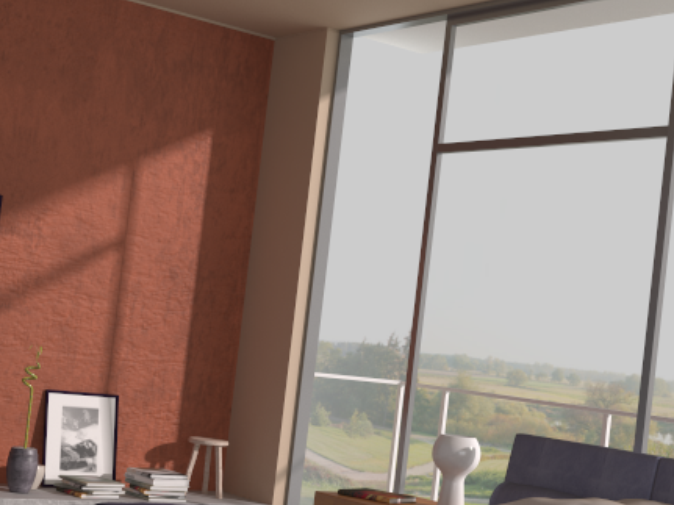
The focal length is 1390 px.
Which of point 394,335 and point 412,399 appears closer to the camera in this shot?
point 412,399

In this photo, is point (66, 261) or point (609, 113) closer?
point (66, 261)

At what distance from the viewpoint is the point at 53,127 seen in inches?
315

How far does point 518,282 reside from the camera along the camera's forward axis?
2508cm

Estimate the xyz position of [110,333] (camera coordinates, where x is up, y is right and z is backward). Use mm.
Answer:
(-482, -1338, -8222)

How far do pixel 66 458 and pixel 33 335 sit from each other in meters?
0.74

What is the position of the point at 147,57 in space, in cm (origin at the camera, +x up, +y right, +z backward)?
(116, -113, -835)

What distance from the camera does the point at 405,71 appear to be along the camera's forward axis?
2550cm

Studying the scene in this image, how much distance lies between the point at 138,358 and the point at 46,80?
1.72 m

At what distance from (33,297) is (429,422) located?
17609mm

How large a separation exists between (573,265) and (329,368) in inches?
189

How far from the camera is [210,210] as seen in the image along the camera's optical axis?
8.62 meters

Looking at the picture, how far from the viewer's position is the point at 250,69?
8776mm

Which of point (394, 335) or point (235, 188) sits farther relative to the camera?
point (394, 335)

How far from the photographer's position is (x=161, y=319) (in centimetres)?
842

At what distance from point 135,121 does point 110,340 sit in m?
1.31

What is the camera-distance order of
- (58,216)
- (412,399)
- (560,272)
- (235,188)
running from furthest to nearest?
(560,272) > (235,188) > (58,216) > (412,399)

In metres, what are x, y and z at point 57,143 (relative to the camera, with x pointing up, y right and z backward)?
(0.62, -1.60, -8.02)

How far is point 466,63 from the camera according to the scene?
2544 cm

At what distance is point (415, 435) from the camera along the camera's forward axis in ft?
81.9

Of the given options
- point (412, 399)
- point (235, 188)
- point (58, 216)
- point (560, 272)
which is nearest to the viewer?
point (412, 399)

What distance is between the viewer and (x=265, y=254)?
8.64 metres

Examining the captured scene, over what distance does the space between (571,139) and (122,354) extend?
306 centimetres
